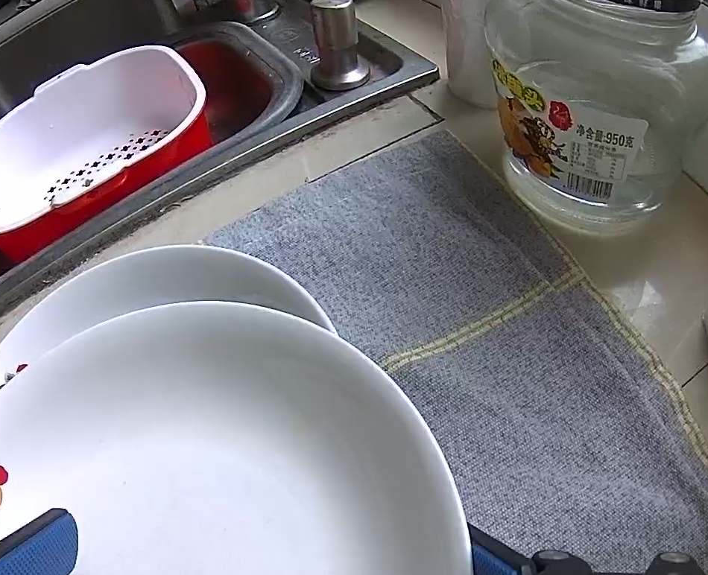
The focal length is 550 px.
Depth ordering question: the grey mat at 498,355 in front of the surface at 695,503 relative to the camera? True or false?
False.
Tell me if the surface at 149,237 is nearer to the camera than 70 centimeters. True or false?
True.
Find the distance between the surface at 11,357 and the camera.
About 22.1 centimeters.
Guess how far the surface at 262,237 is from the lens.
About 28.2 centimeters.
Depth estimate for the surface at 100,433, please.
About 15.3 centimeters.
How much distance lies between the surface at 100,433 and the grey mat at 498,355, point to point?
About 16.0 centimeters.
